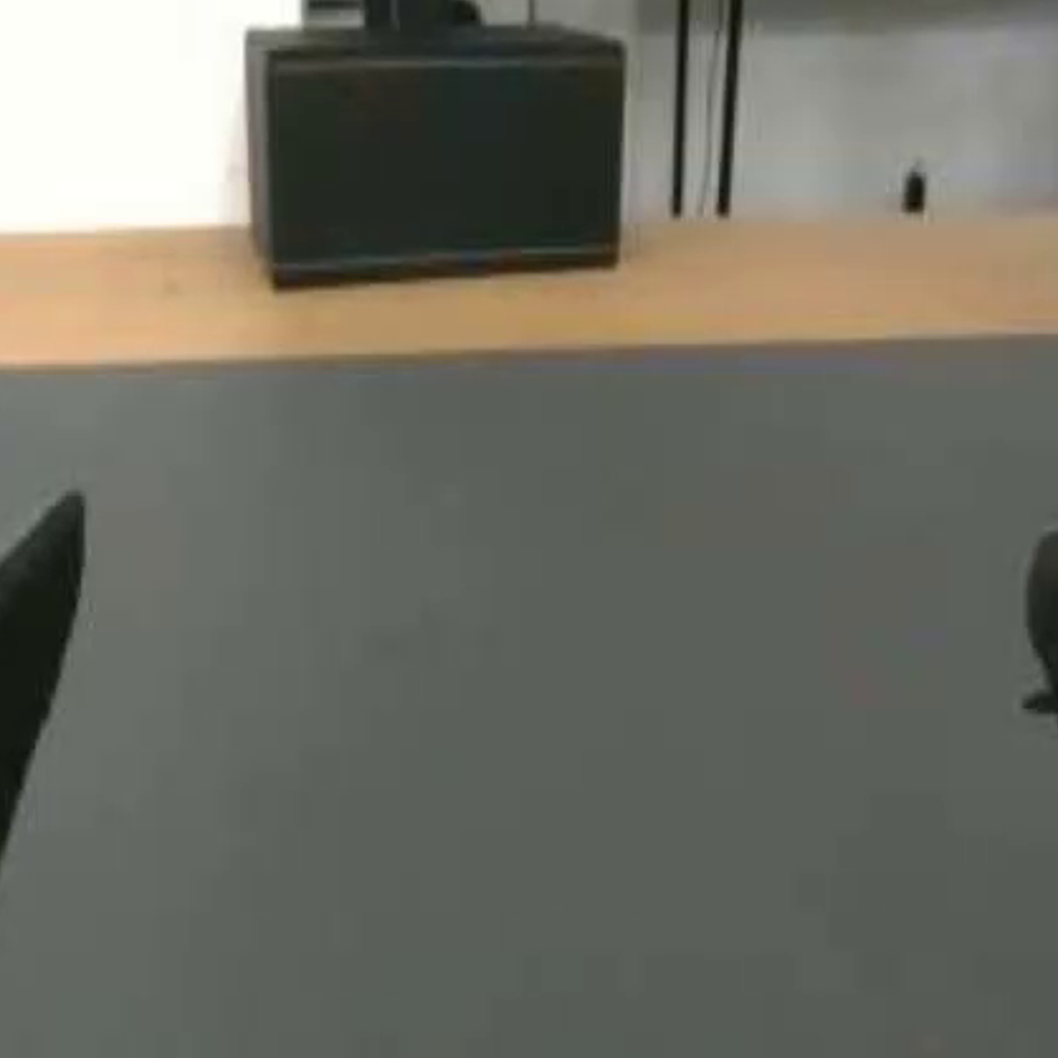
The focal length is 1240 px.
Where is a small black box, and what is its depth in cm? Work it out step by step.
Position in the image: (456, 153)
Edge pixels: (252, 158), (621, 153)
Apparent size = √((621 − 252)² + (158 − 153)²) = 369 px
True size ≈ 20.5 cm
Depth = focal length × true size / apparent size = 1240 × 20.5 / 369 = 68.9 cm
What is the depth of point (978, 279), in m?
0.699
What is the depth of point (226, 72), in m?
0.787
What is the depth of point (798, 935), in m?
0.266
